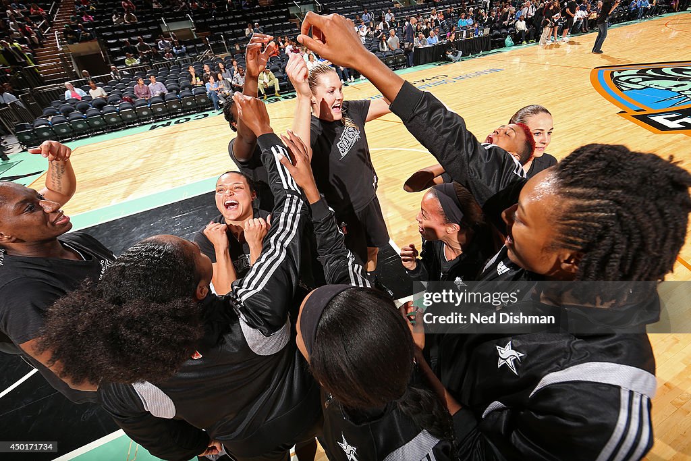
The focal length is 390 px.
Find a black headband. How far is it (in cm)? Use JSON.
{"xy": [316, 312], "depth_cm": 78.4}
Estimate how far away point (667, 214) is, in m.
0.694
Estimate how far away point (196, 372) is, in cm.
87.6
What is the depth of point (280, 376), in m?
1.005
